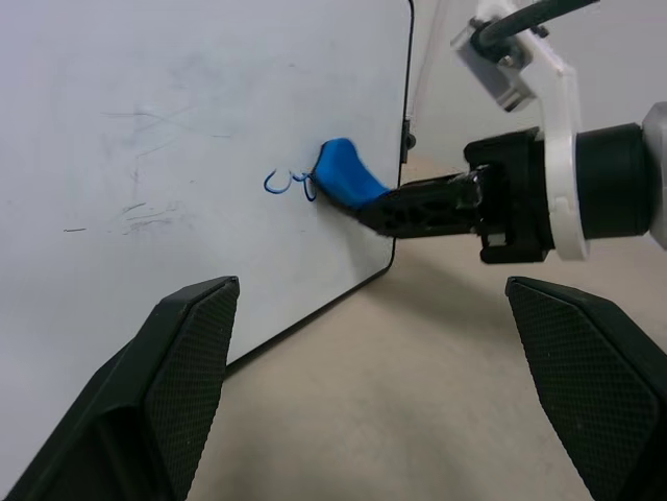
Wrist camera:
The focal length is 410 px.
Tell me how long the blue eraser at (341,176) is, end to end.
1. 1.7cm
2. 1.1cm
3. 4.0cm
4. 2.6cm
3
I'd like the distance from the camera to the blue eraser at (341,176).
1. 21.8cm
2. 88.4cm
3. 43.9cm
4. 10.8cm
1
